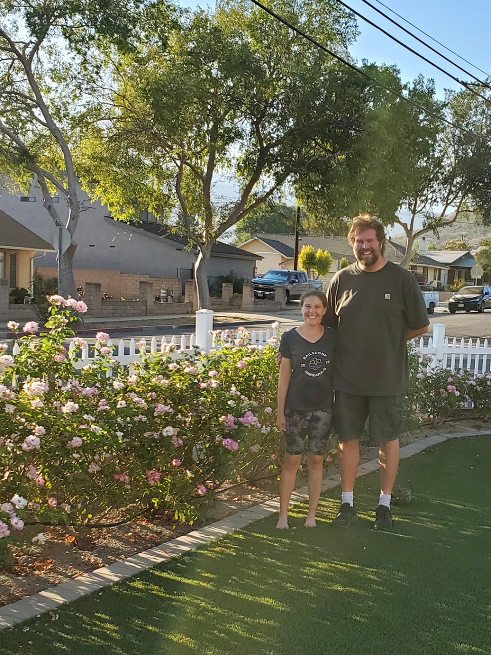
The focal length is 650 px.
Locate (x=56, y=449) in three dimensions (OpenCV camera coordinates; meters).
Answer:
(-1.00, 0.65, 3.46)

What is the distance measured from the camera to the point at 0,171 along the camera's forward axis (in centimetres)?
2164

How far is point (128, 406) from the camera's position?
155 inches

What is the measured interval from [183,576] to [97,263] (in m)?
30.4

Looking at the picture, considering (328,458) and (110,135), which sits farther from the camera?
(110,135)

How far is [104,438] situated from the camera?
3.59 metres

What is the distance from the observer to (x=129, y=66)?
2097 cm

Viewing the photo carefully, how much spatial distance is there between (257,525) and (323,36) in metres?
19.7

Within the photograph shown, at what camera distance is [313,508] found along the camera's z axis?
4.29 metres

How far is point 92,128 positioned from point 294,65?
6.86 m

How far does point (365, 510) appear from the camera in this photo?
15.1 feet

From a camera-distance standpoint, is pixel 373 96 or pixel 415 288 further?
pixel 373 96

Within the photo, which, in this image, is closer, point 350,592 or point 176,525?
point 350,592

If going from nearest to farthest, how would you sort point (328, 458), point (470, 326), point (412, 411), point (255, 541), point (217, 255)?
point (255, 541) → point (328, 458) → point (412, 411) → point (470, 326) → point (217, 255)

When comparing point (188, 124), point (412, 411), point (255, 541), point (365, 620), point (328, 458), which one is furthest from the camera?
point (188, 124)

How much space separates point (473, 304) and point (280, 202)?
1619 centimetres

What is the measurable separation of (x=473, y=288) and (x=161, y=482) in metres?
35.4

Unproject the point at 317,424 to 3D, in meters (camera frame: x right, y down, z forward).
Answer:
(0.46, 0.62, 4.16)

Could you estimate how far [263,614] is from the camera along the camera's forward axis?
312 cm

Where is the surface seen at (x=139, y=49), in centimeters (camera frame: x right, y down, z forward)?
(-329, -867, 2031)

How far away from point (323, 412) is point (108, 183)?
19801mm

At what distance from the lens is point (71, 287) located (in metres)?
19.8

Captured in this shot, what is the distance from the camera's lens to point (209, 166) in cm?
2238
